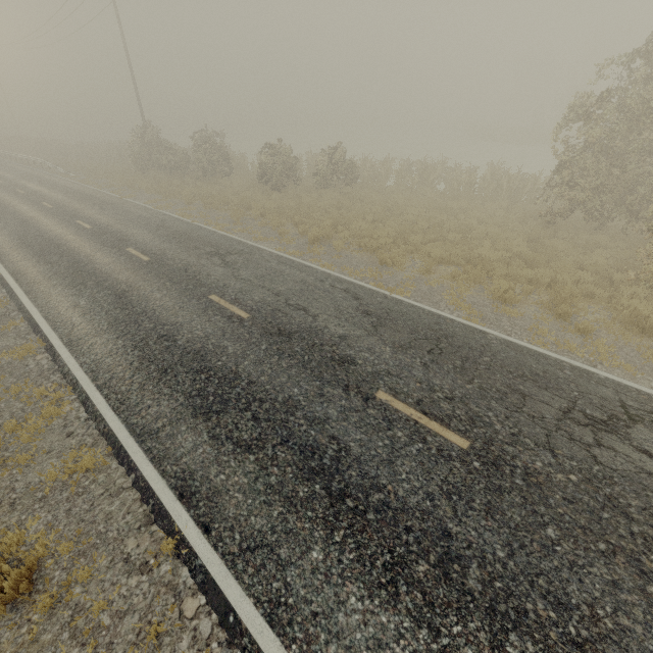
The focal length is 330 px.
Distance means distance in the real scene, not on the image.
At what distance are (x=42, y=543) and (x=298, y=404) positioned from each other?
4.01 m

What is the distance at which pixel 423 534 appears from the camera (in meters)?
4.22

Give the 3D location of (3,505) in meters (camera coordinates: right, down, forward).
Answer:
(-4.84, 2.68, 4.89)

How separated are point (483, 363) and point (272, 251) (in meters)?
8.61

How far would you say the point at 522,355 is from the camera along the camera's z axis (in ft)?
23.6

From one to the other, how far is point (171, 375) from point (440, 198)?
17518 millimetres

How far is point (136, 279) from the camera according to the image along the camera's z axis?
34.5 ft

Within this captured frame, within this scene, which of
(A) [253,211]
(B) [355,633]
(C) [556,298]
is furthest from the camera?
(A) [253,211]

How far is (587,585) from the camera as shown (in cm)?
374

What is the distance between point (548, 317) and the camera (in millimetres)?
8656

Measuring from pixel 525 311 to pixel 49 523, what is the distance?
10.9 meters

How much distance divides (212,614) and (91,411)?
438 cm

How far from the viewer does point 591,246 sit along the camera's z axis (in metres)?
12.2

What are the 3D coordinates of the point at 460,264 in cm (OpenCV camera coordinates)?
(479, -221, 1166)

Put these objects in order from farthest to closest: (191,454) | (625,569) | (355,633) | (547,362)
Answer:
1. (547,362)
2. (191,454)
3. (625,569)
4. (355,633)

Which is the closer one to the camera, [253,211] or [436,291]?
[436,291]

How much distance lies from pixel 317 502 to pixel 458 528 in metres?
1.89

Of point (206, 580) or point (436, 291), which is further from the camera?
point (436, 291)

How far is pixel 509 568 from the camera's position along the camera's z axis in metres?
3.89

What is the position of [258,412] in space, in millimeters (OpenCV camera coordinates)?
(-1233, 1567, 5934)

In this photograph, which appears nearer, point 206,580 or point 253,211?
point 206,580

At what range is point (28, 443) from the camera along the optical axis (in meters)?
5.79

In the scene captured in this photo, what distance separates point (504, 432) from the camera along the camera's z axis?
546 centimetres
